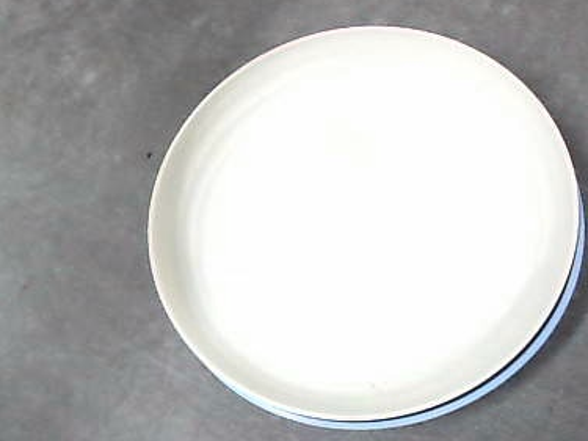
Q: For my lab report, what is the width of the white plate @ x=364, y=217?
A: To fit around the white plate @ x=364, y=217, the fingers should spread 21.1 centimeters.
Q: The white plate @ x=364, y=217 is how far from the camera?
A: Along the camera's viewing axis, the white plate @ x=364, y=217 is 37.0 centimeters out.
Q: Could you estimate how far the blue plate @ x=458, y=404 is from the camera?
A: The picture puts the blue plate @ x=458, y=404 at a depth of 31.4 centimeters.
